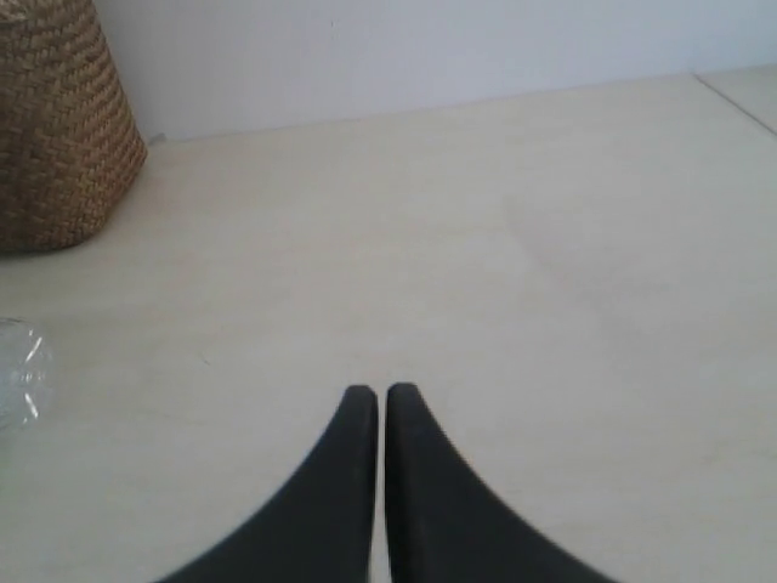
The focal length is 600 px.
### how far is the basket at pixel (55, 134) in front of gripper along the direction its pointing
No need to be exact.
0.35 m

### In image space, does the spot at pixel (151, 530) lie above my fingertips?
no

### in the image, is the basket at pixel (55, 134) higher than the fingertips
yes

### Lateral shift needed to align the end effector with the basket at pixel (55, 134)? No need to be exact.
left by 0.24 m

